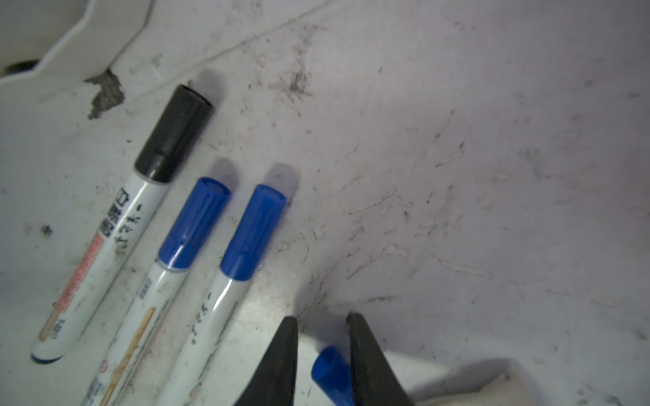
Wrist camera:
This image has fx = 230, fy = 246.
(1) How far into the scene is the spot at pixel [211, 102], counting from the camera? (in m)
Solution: ~0.092 meters
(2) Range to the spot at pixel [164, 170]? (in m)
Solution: ~0.087 meters
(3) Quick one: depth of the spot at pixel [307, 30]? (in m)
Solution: ~0.084 meters
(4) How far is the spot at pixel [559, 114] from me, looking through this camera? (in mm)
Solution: ~78 millimeters
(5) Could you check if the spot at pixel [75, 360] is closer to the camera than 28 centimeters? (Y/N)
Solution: Y
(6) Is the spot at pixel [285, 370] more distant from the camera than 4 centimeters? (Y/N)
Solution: Y
